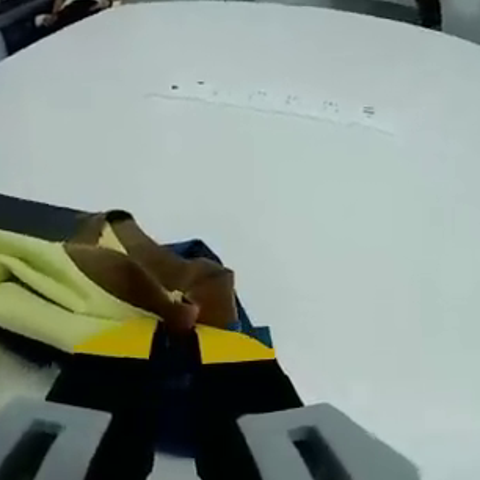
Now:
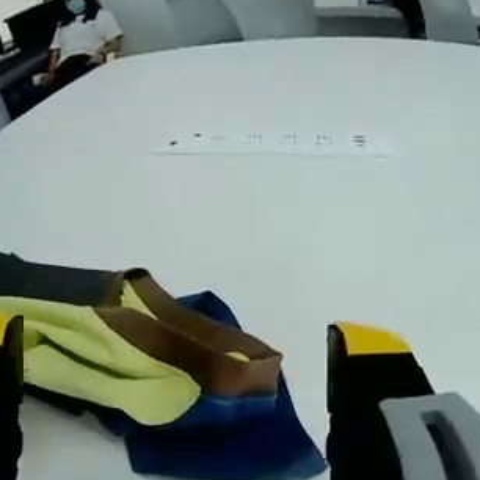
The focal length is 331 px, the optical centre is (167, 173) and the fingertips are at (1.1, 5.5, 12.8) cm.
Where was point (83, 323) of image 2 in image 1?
[51, 260]
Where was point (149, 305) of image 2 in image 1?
[131, 250]
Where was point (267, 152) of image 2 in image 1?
[270, 110]
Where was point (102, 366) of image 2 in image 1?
[67, 306]
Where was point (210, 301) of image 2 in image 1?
[199, 250]
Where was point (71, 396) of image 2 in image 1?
[29, 337]
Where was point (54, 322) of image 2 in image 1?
[22, 257]
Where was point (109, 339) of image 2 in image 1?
[74, 278]
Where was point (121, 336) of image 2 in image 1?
[87, 275]
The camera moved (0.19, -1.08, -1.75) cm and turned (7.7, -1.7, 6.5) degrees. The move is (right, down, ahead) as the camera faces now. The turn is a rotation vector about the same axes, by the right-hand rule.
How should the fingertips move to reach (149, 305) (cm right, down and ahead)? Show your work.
Same point in image 1: (131, 250)
Lens distortion: small
Without the rotation = (131, 250) rotated by (-7.7, 1.7, -6.5) degrees = (151, 302)
Parallax in y = 302 − 305 = -3 px, too small to triangulate
Depth ≈ 19.8 cm
Right of the camera ≈ -1.1 cm
Down from the camera ≈ 8.3 cm
Offset = (right, down, depth) − fingertips = (-1.1, 8.3, 19.8) − (1.1, 5.5, 12.8) = (-2.2, 2.8, 7.0) cm
Between the fingers? no
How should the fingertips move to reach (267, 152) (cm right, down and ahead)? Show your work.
Same point in image 1: (270, 110)
Lens distortion: small
Without the rotation = (270, 110) rotated by (-7.7, 1.7, -6.5) degrees = (274, 143)
Parallax in y = 143 − 152 = -9 px, too small to triangulate
Depth ≈ 35.6 cm
Right of the camera ≈ 11.1 cm
Down from the camera ≈ -2.3 cm
Offset = (right, down, depth) − fingertips = (11.1, -2.3, 35.6) − (1.1, 5.5, 12.8) = (10.0, -7.8, 22.8) cm
Between the fingers? no
